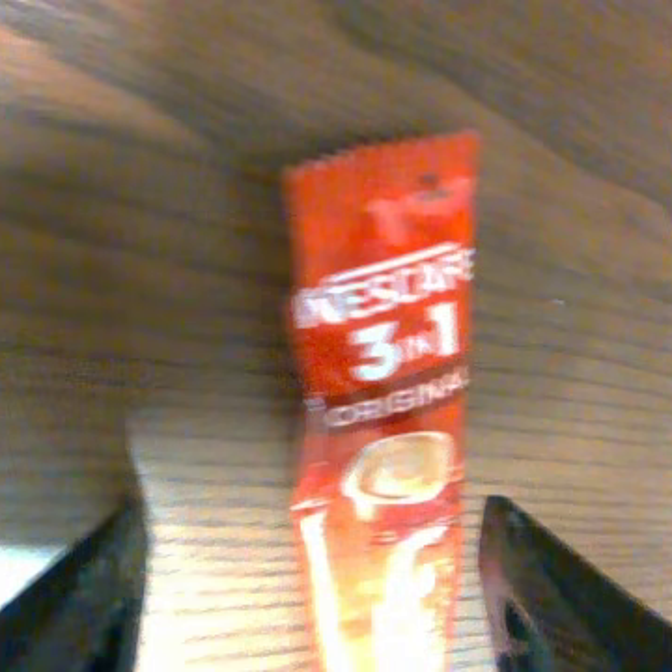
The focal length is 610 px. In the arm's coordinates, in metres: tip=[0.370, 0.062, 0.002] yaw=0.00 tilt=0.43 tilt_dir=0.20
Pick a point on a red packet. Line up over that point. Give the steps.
Red packet: pixel (381, 196)
Going straight down, the gripper lands at: (293, 549)
Offset right in the picture ≈ 0.010 m
Offset up in the picture ≈ 0.055 m
Picture right, in the arm's axes = (cos(yaw), sin(yaw)) = (cos(0.00), sin(0.00)) = (1.000, 0.000)
Picture up, in the arm's axes = (-sin(yaw), cos(yaw)) = (0.000, 1.000)
Move = offset right × picture right + offset up × picture up = 0.010 × (1.000, 0.000) + 0.055 × (0.000, 1.000) = (0.010, 0.055) m
New position = tip + move = (0.370, 0.062) + (0.010, 0.055) = (0.380, 0.117) m
Length of the move = √(0.010² + 0.055²) = 0.056 m
Lined up already (within 0.02 m)? 0.056 ≥ 0.02, so no
